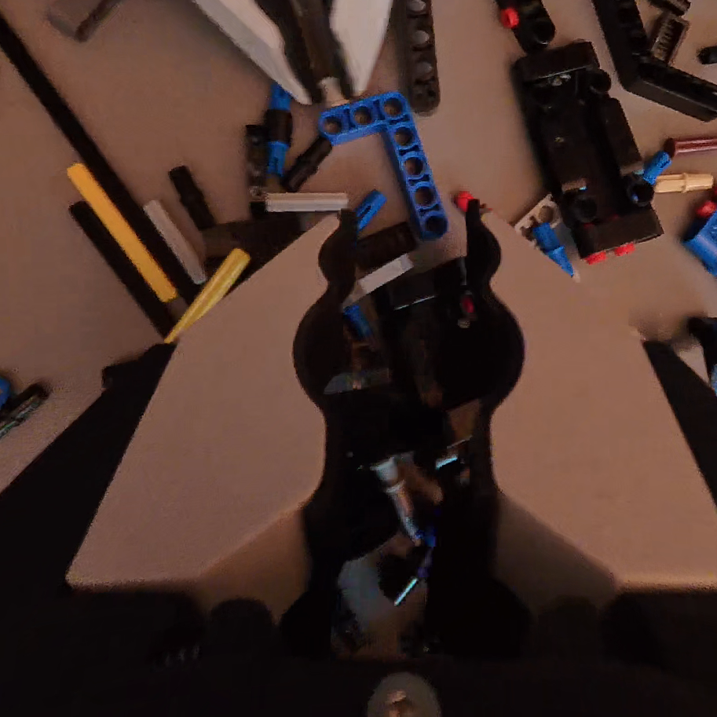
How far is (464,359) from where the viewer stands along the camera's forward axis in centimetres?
16.1

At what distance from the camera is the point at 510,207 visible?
166 mm

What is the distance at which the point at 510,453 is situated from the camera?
3.05 inches

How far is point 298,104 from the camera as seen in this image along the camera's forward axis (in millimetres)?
160

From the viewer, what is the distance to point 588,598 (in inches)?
2.64

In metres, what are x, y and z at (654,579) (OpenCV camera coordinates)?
(0.030, 0.022, 0.064)

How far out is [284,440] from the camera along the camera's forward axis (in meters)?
0.080

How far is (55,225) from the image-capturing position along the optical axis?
158 millimetres

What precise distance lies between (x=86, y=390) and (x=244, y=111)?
79 mm

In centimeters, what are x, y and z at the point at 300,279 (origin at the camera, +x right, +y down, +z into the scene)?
(-0.9, -1.4, 10.7)

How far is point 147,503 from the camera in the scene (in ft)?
0.245

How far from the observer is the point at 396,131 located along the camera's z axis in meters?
0.160

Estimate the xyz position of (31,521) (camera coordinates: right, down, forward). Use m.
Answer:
(-0.035, 0.016, 0.074)
